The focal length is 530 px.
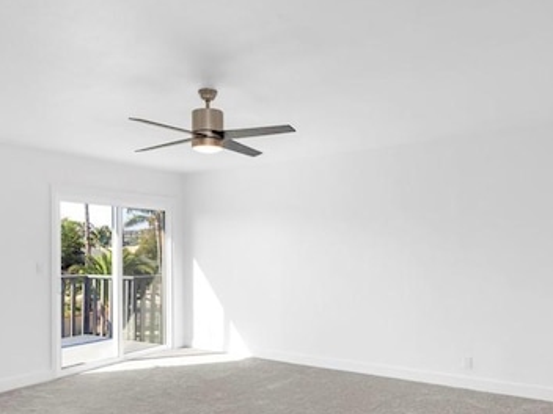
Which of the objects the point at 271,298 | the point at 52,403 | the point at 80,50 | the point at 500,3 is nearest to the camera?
the point at 500,3

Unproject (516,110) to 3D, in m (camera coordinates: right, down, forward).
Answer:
(1.85, -0.74, 4.21)

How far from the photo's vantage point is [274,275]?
250 inches

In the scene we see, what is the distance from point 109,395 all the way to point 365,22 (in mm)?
3897

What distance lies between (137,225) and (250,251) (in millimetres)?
1464

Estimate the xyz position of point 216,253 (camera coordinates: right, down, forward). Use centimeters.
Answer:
(-80, 62, 687)

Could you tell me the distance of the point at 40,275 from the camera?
5.27 metres

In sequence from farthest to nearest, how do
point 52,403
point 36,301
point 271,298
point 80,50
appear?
point 271,298, point 36,301, point 52,403, point 80,50

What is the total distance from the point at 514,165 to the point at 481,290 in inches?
46.5

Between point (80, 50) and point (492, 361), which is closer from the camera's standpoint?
point (80, 50)

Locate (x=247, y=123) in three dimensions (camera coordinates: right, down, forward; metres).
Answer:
(-0.24, -0.66, 4.28)

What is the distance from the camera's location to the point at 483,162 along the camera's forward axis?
5.01 m

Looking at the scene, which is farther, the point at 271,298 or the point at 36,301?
the point at 271,298

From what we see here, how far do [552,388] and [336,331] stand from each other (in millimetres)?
2151

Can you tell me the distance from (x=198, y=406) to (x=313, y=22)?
325 centimetres

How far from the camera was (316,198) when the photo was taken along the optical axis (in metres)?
6.04

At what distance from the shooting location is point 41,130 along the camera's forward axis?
14.9ft

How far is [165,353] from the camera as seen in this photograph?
21.7 feet

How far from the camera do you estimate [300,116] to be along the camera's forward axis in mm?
4238

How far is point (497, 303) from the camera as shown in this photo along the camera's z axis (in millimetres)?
4845

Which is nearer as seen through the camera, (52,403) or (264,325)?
(52,403)

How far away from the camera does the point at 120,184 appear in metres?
6.22

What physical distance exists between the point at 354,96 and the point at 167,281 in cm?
418
